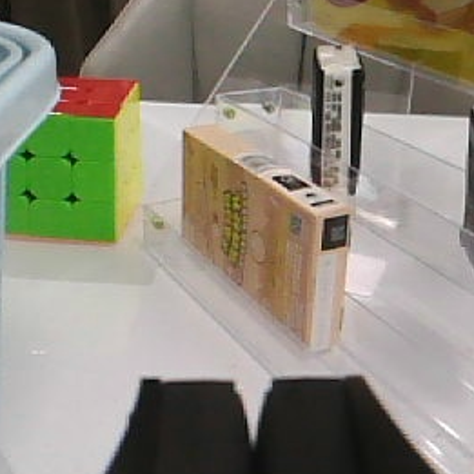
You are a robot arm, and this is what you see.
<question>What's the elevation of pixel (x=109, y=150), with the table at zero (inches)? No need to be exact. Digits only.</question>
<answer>3</answer>
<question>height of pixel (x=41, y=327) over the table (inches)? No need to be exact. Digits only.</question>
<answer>0</answer>
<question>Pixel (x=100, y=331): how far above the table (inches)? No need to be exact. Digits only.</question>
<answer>0</answer>
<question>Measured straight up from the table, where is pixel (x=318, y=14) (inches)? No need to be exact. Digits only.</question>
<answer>6</answer>
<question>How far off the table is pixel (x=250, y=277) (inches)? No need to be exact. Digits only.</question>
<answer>1</answer>
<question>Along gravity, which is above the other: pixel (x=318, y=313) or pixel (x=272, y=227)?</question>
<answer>pixel (x=272, y=227)</answer>
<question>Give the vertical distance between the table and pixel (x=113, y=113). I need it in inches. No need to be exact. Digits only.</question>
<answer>4</answer>
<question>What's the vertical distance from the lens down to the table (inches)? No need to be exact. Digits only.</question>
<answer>11</answer>
